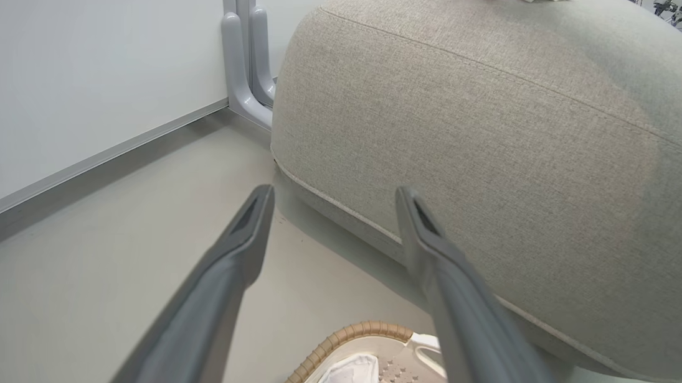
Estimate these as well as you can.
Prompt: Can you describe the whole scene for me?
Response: Two grey gripper fingers reach into view over a smooth, pale floor. A large, rounded piece of upholstered furniture fills the right side, and a white panel with a grey lower edge stands at the left. At the bottom is part of a light-coloured basket with a tan wrapped rim and something white inside.

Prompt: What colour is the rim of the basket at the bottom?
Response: Tan or light brown

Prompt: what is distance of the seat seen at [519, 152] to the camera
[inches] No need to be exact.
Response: It's roughly 10 inches from the lens.

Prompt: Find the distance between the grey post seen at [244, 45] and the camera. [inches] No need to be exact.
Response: It's 22 inches away.

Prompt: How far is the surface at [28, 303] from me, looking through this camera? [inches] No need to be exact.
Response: Around 13 inches.

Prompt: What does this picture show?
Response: It shows a gripper's two fingers above a pale floor, with a basket below, a padded fabric piece of furniture on the right and a white panel on the left.

